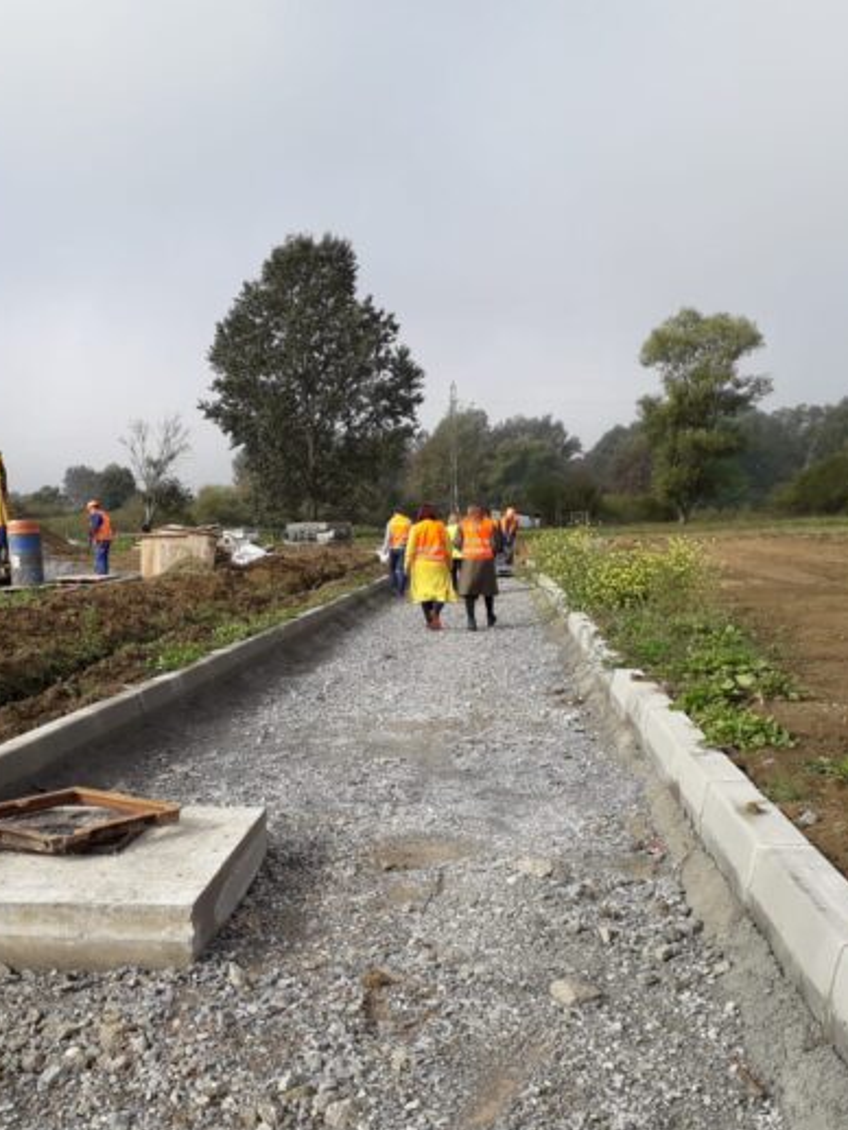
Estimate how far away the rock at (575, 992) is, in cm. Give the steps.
Opposite edges: (548, 992), (601, 993)
Actual span ≈ 18.3 cm
Span in the image = sqrt((601 - 548)^2 + (993 - 992)^2) = 53 px
Focal length ≈ 1020 px
Distance = focal length * actual span / span in the image = 1020 * 18.3 / 53 = 352.2 cm
